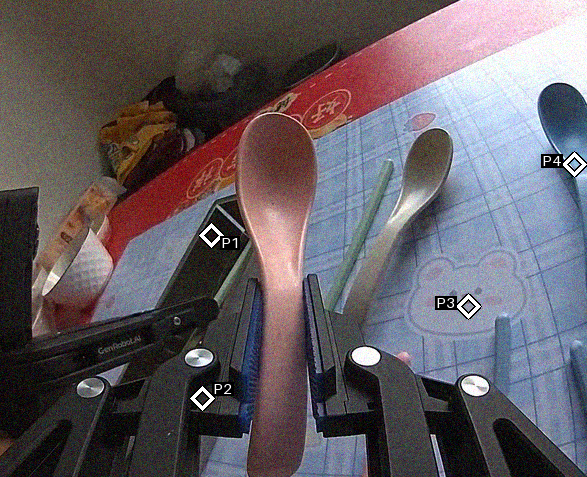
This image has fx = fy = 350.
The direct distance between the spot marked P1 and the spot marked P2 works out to 255 millimetres.
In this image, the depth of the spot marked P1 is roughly 315 millimetres.
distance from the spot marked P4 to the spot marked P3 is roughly 98 millimetres
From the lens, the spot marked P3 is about 160 millimetres away.
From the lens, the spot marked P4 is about 142 millimetres away.
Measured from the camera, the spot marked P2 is 69 millimetres away.
